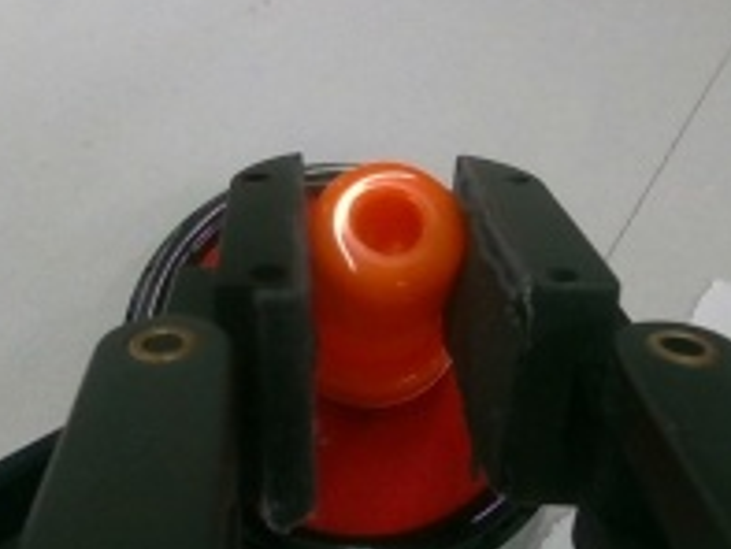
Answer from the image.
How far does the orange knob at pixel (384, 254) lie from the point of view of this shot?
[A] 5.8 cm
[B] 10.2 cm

[B]

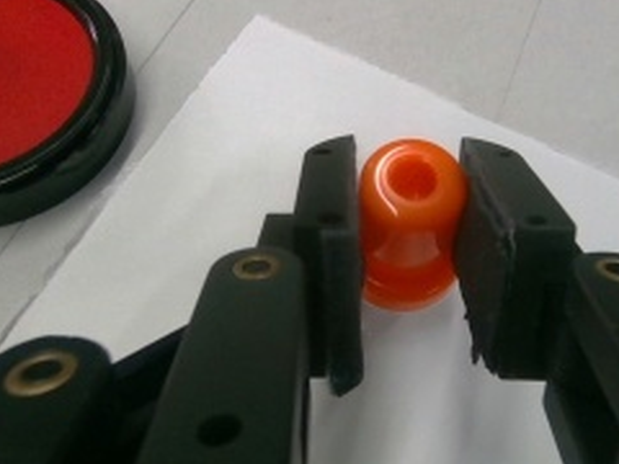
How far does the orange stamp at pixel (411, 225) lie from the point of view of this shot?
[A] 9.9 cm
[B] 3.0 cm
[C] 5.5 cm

[A]

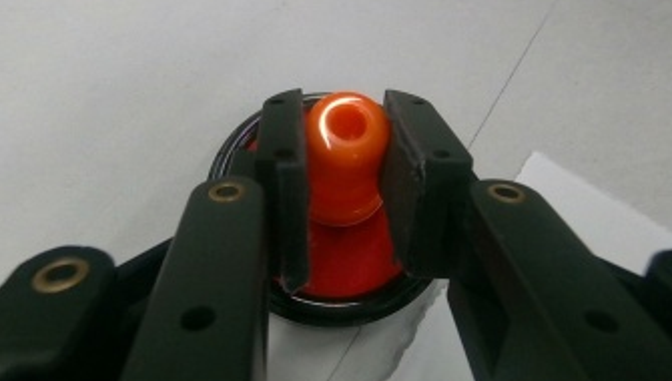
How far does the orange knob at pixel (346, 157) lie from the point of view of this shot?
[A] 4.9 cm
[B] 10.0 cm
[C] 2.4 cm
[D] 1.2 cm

[B]

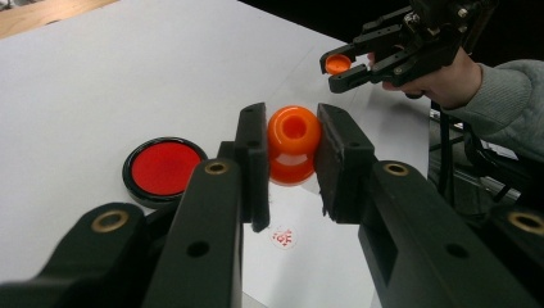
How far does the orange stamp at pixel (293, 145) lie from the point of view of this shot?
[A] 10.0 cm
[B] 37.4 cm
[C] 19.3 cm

[A]

